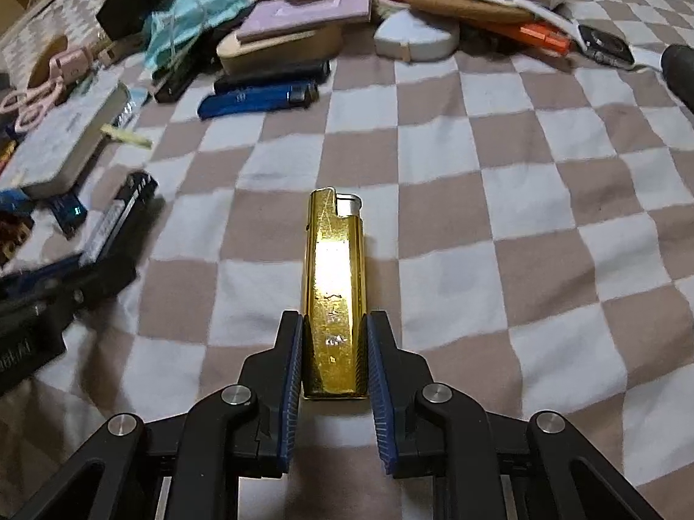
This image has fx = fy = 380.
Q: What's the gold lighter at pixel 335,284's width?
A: Approx. 0.020 m.
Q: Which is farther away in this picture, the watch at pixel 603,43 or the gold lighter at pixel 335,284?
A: The watch.
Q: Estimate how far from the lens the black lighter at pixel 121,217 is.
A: Approx. 0.168 m.
